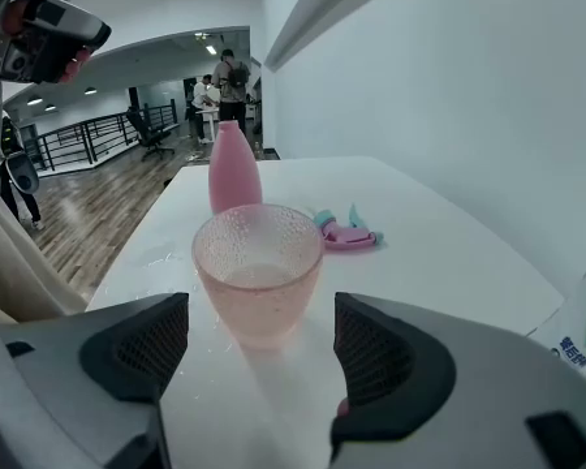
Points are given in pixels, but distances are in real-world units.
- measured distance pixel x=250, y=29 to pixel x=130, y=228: 333 cm.
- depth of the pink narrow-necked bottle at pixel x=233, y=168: 24 cm.
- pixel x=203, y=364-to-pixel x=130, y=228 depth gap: 127 cm.
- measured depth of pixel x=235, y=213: 14 cm.
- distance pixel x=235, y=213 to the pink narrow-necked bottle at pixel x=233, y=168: 13 cm.
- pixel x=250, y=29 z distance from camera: 203 cm.
